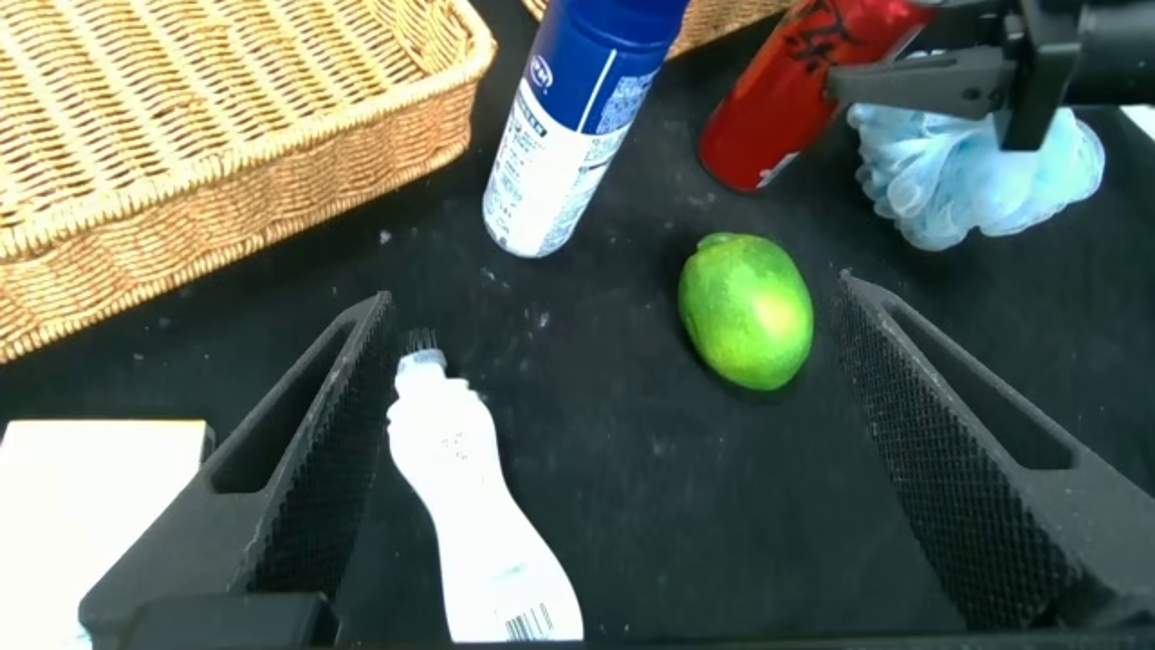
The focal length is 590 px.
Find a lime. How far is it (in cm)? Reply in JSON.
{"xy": [744, 297], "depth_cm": 27.7}
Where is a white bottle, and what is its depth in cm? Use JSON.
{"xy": [511, 602], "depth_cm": 21.3}
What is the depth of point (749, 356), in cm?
28.2
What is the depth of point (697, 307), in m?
0.29
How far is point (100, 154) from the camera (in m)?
0.26
